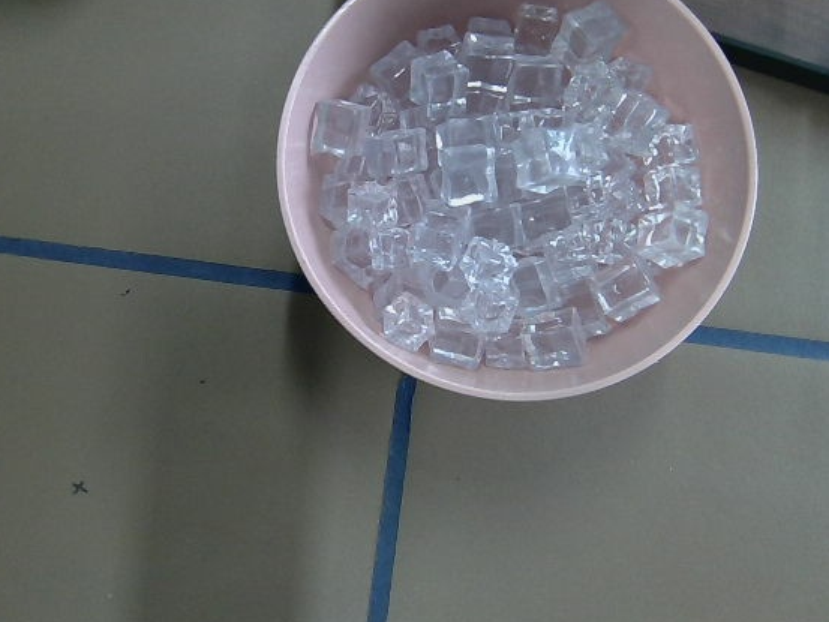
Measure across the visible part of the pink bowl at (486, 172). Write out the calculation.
True span ≈ 20.5 cm
Edge pixels: (278, 172), (756, 172)
Apparent span = 756 − 278 = 478 px
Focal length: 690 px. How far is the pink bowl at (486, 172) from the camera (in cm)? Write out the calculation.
Depth = focal length × true span / apparent span = 690 × 20.5 / 478 = 29.6 cm
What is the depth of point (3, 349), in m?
0.38
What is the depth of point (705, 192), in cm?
31.5
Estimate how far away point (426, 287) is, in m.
0.32
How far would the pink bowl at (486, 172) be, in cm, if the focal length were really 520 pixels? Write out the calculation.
Depth = focal length × true span / apparent span = 520 × 20.5 / 478 = 22.3 cm
